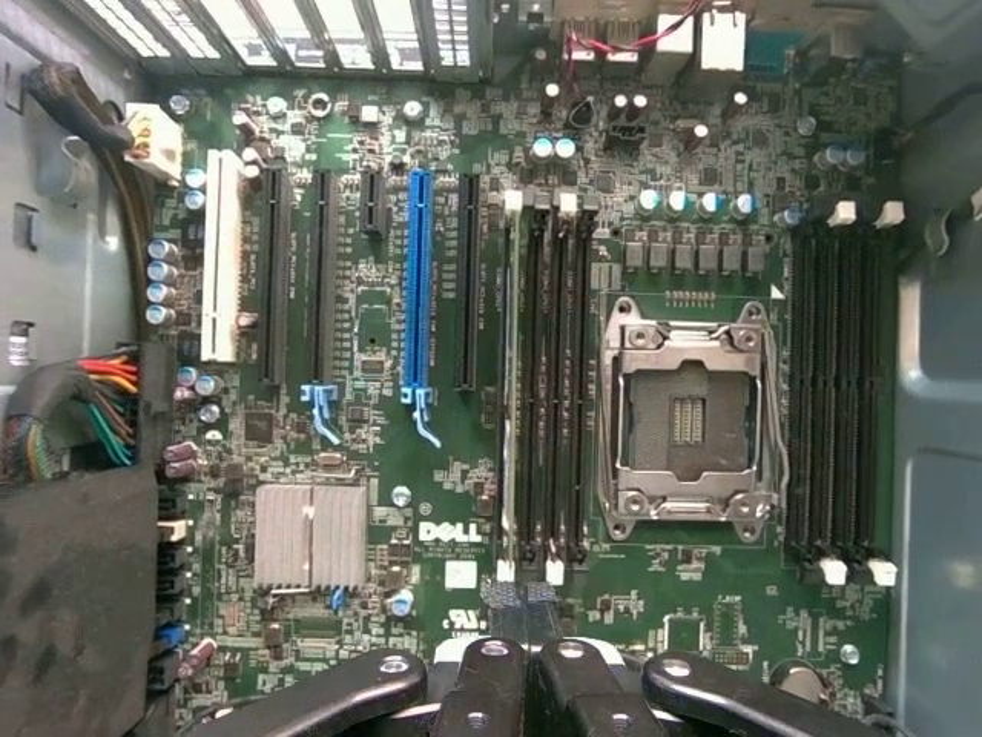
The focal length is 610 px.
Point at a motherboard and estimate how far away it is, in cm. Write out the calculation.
Location: (482, 326)
Opposite edges: (179, 390), (887, 387)
Span in the image = √((887 - 179)² + (390 - 387)²) = 708 px
Physical span ≈ 29.8 cm
Distance from the camera = focal length × physical span / span in the image = 610 × 29.8 / 708 = 25.7 cm
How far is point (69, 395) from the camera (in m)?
0.199
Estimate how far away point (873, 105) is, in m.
0.262
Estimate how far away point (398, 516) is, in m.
0.256
